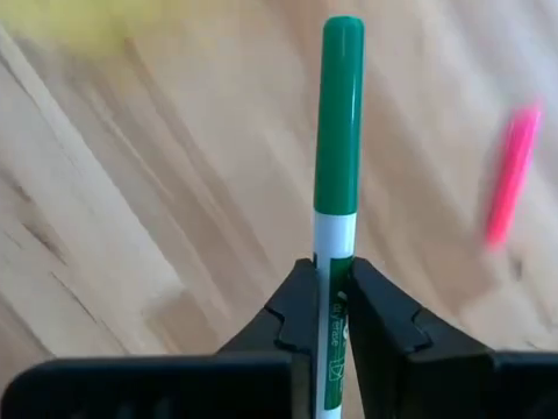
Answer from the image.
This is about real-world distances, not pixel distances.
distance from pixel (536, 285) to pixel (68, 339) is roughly 29.5 cm
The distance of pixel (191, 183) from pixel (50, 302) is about 10.5 cm.
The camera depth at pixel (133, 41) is 20.8 cm.
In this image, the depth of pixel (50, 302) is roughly 21.9 cm.
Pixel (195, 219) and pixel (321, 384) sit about 14.1 cm from each other.
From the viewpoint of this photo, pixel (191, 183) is 21.8 cm away.
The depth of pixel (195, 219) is 22.0 cm.
